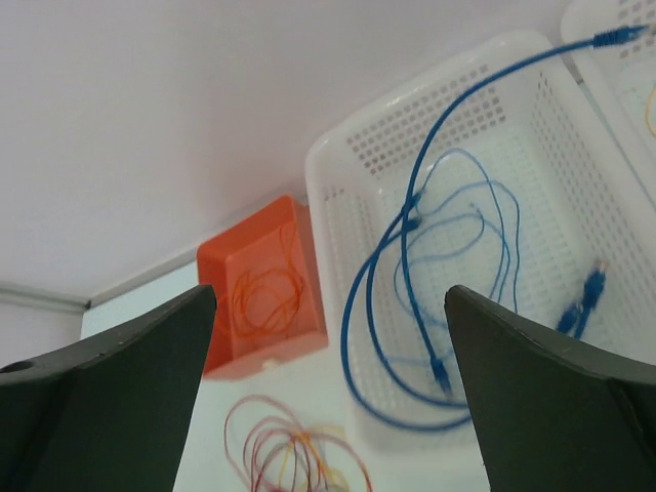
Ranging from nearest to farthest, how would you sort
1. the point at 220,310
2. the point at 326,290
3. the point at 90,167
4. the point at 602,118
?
the point at 602,118 → the point at 326,290 → the point at 90,167 → the point at 220,310

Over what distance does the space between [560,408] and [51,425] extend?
3.52 inches

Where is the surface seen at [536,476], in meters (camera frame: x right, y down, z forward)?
(0.044, 0.049, 0.085)

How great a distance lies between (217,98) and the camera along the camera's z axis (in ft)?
1.40

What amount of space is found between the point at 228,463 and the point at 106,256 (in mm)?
406

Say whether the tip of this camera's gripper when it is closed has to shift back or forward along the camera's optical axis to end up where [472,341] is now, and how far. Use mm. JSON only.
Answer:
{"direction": "back", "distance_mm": 27}

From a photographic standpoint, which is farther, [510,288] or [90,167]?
[90,167]

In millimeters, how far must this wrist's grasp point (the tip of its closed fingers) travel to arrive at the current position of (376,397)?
251

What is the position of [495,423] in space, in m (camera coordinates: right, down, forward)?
(0.043, 0.047, 0.106)

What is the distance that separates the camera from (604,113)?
30.8 cm

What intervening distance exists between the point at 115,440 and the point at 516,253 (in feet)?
1.31

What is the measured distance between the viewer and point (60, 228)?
59.7 centimetres

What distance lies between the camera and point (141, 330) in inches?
3.88

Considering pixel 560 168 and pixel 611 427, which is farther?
pixel 560 168

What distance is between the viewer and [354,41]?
390 mm

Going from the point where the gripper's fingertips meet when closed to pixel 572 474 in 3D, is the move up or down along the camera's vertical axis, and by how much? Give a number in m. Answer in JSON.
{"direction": "down", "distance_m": 0.025}

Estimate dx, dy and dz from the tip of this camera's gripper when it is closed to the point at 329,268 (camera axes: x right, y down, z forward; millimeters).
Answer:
(-2, 3, 257)

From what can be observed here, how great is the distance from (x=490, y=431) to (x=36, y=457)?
0.337 feet

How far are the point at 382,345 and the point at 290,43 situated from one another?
311 mm

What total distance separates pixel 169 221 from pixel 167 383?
0.56 m

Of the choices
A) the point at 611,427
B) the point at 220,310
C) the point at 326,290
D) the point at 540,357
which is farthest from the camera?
the point at 220,310

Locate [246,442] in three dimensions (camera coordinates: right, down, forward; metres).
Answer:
(-0.112, 0.252, 0.517)

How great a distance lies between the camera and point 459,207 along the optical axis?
453 millimetres

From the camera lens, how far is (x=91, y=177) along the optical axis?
1.670ft

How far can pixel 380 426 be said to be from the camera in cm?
34.4

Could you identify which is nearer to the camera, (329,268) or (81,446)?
(81,446)

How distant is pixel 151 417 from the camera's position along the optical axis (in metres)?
0.10
